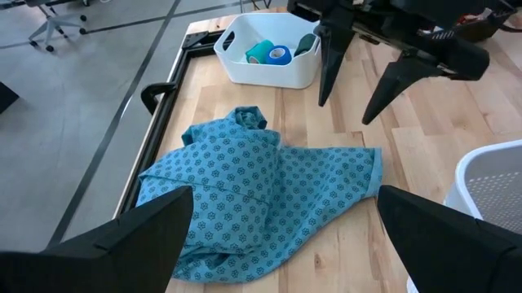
Relative distance to fingertips: is the blue roll seen at (278, 56) or the teal patterned cloth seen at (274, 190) closer? -> The teal patterned cloth.
